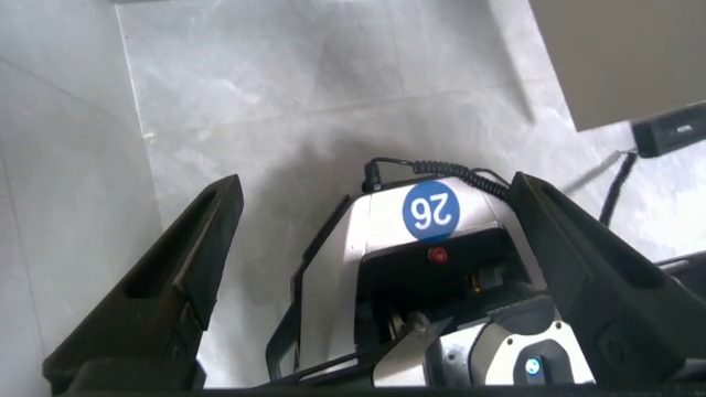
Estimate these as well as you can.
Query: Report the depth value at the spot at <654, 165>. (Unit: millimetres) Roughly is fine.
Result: 988 millimeters.
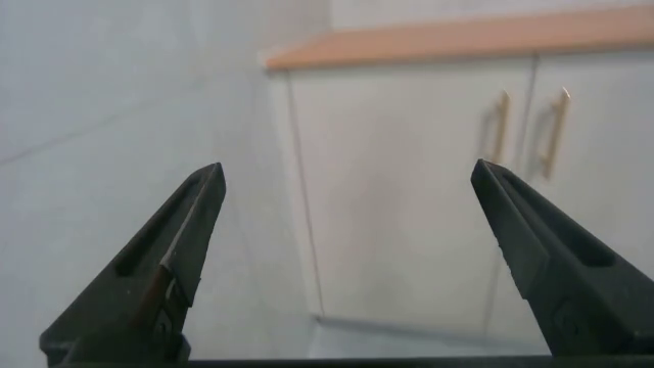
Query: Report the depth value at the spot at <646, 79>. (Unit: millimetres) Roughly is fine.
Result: 491 millimeters.
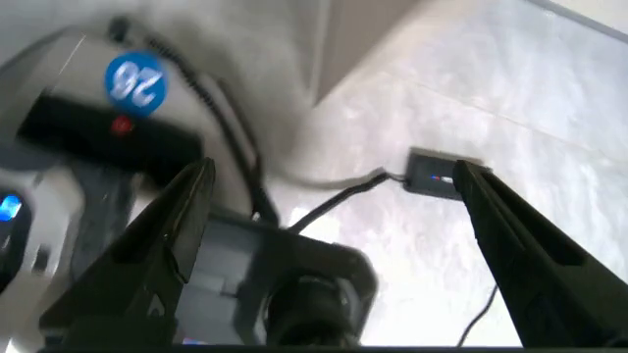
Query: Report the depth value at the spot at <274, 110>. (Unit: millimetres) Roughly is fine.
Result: 811 millimeters.
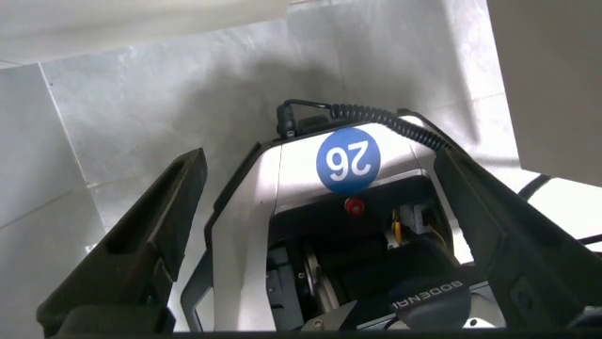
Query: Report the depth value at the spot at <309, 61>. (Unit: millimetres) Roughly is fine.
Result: 630 millimeters.
